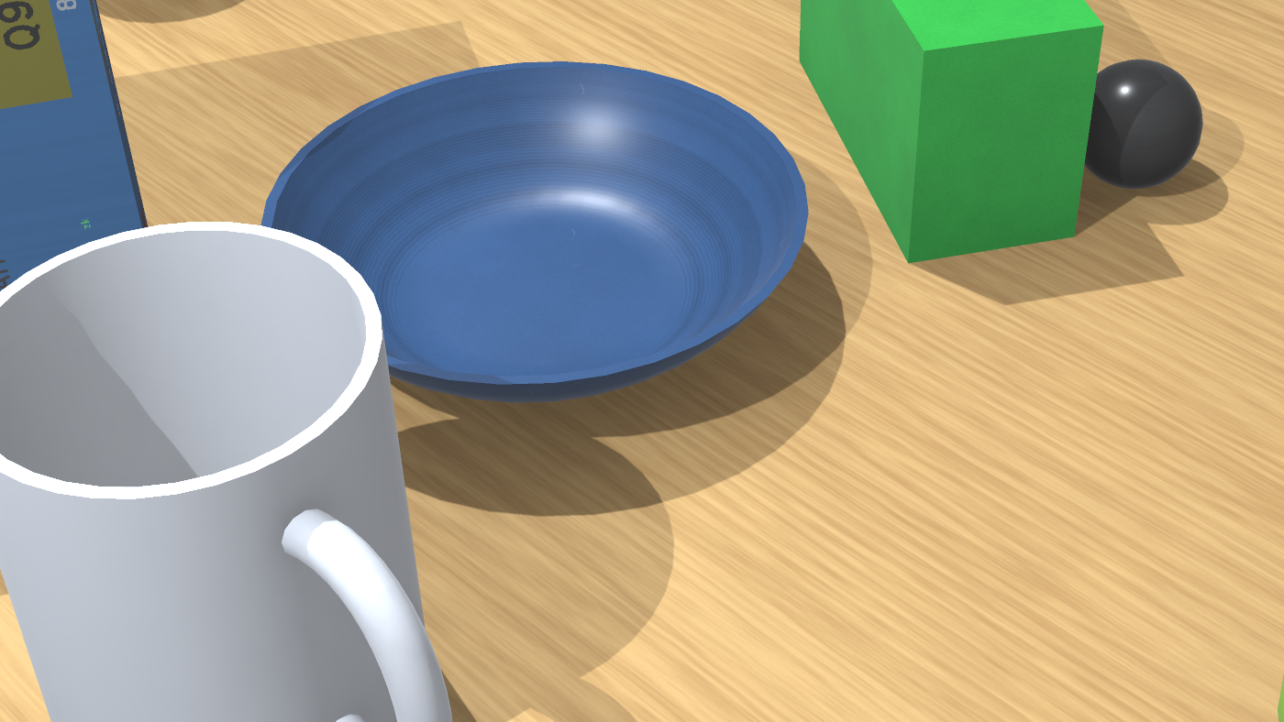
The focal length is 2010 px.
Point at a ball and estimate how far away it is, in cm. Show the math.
Location: (1142, 125)
Edge pixels: (1137, 188), (1155, 61)
Size in pixels = sqrt((1155 - 1137)^2 + (188 - 61)^2) = 128 px
True size ≈ 3.6 cm
Depth = focal length * true size / size in pixels = 2010 * 3.6 / 128 = 56.5 cm
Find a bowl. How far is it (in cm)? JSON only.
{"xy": [549, 224], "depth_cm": 57.3}
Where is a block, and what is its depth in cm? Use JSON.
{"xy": [960, 113], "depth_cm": 53.2}
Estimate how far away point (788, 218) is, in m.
0.529
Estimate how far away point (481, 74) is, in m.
0.582
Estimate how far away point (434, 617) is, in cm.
46.3
